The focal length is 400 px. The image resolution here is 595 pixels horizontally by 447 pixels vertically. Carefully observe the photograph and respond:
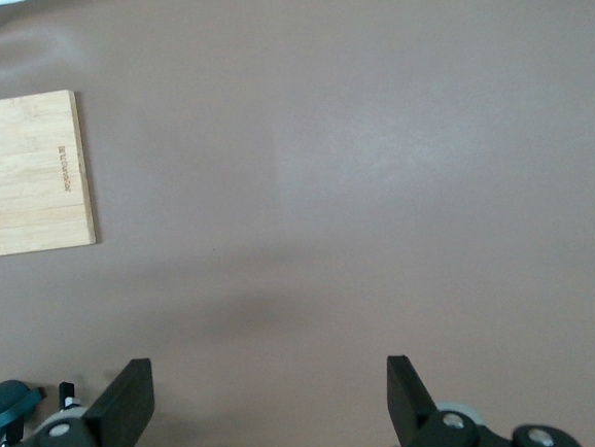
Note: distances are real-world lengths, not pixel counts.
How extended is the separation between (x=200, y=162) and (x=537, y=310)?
21.37 inches

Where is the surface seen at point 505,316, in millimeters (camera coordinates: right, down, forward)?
(305, 136, 581)

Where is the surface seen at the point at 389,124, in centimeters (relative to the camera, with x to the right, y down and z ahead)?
(13.3, -14.4, 57.4)

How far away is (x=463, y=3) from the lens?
0.553m

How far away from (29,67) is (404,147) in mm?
586

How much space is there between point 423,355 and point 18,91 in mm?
742

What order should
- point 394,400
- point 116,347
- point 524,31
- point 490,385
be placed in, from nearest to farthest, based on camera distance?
point 394,400 → point 524,31 → point 490,385 → point 116,347

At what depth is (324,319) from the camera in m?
0.602

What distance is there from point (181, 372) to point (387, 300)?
1.108ft

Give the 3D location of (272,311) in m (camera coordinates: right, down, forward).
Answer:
(-0.038, 0.133, 0.607)

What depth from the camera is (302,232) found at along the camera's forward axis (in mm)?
595

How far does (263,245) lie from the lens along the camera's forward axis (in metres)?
0.601

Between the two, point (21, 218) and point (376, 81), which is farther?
point (21, 218)

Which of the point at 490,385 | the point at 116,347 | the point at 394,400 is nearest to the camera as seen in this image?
the point at 394,400

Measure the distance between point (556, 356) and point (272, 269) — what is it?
17.14 inches

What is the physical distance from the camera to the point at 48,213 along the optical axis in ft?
1.998

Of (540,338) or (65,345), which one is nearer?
(540,338)

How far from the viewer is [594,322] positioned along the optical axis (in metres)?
0.572

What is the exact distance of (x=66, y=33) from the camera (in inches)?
23.60

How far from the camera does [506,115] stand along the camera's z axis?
0.560 metres

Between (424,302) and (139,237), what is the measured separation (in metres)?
0.442

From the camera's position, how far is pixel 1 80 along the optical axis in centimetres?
61.2

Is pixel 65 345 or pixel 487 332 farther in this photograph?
pixel 65 345
